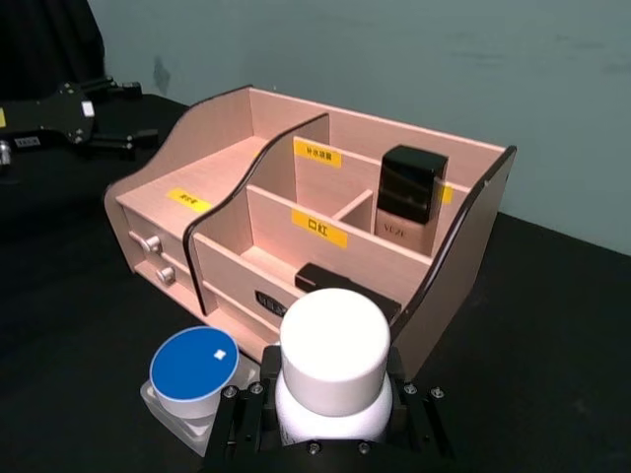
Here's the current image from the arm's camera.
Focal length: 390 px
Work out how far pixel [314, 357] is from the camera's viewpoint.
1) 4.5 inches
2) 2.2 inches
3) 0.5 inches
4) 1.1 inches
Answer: 1)
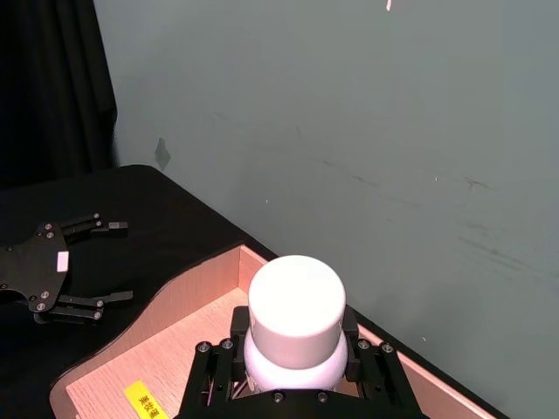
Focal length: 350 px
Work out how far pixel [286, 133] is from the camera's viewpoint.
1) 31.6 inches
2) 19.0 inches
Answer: 2)
